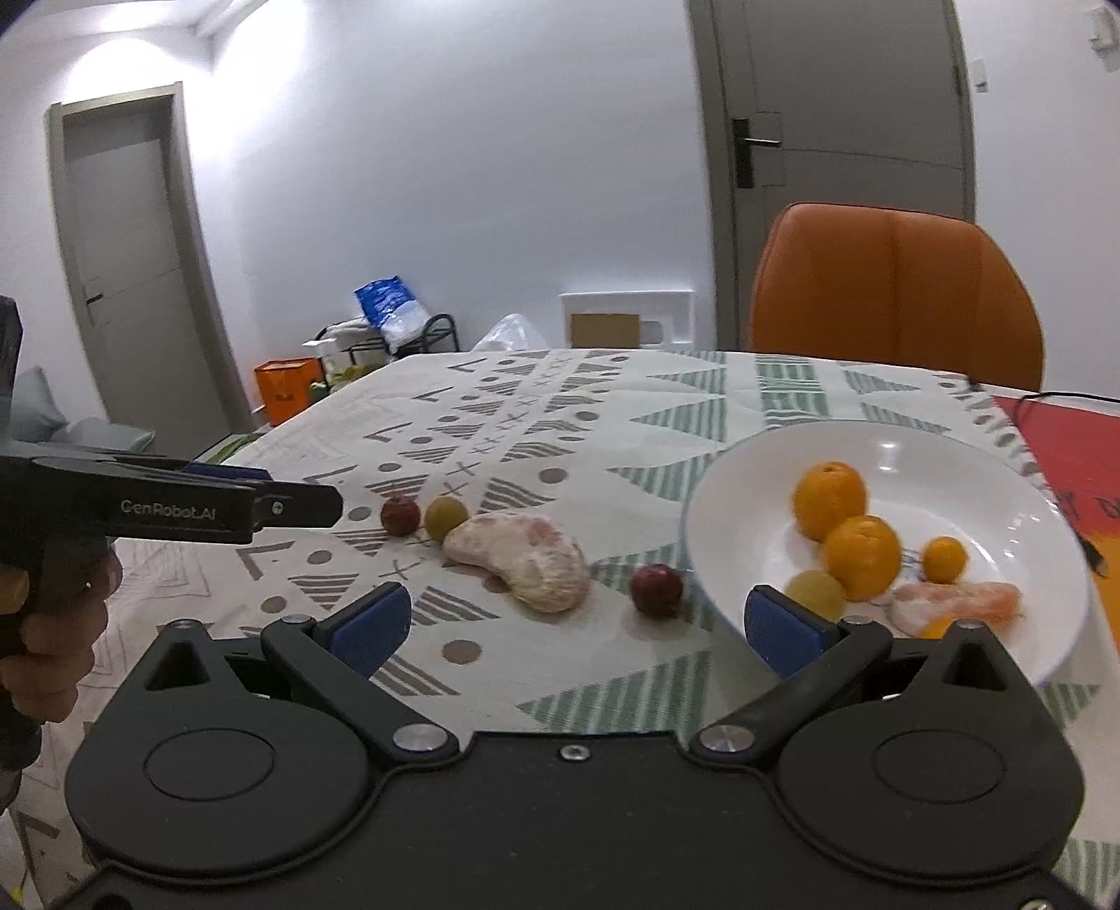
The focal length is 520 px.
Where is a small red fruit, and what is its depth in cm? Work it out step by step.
Position in the image: (655, 586)
Endpoints: (629, 591), (683, 591)
Apparent size = 683 - 629 = 54 px
Real size ≈ 2.4 cm
Distance from the camera = focal length · real size / apparent size = 520 · 2.4 / 54 = 23.1 cm
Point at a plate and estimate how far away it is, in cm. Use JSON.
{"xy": [931, 484], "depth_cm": 25.4}
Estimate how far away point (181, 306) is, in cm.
210.9
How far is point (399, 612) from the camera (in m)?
0.12
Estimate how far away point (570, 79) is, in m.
1.41
